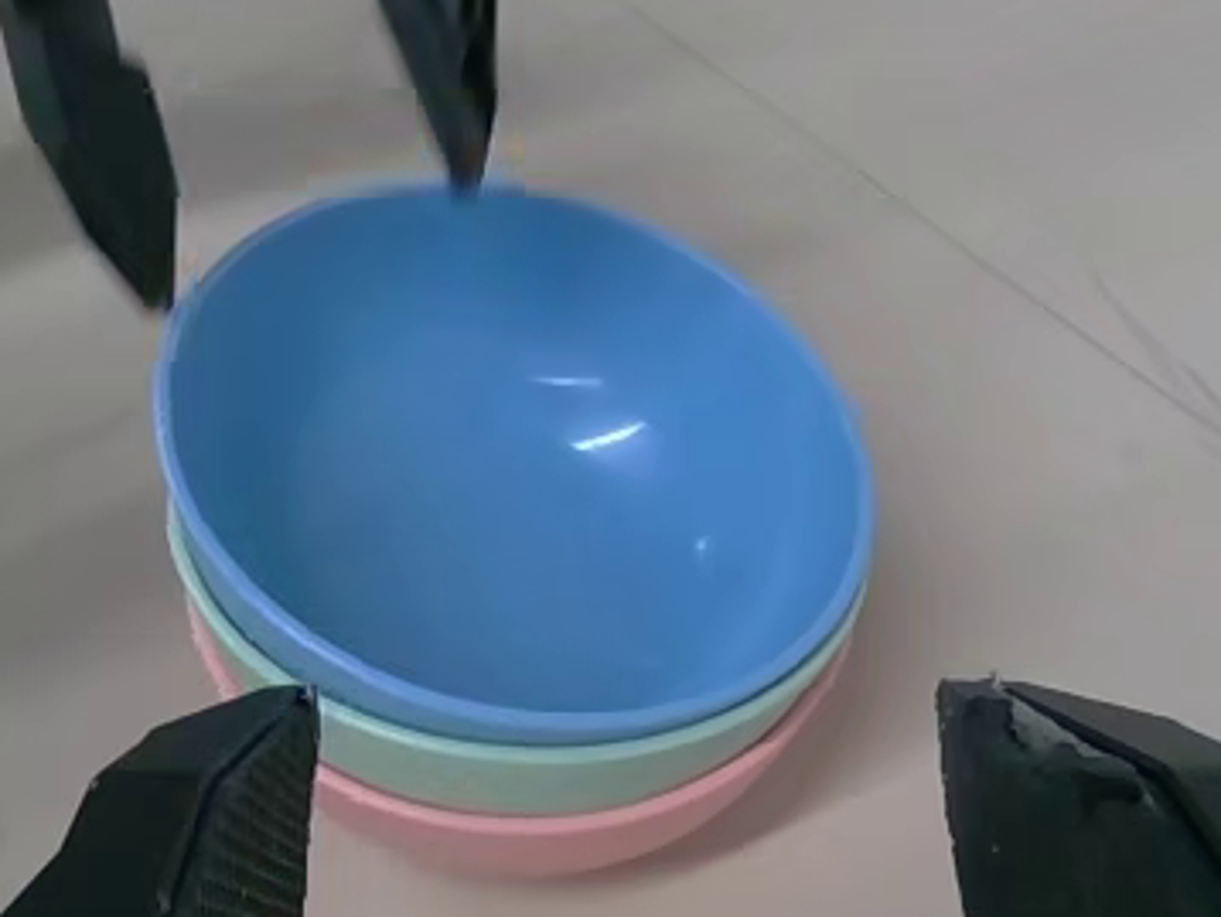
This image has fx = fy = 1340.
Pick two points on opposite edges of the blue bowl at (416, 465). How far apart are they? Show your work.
Real size ~ 13.2 cm
Endpoints: (165, 465), (864, 465)
Apparent size = 864 - 165 = 699 px
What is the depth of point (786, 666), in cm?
22.7
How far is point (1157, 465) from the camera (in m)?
0.339
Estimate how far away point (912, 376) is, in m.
0.368
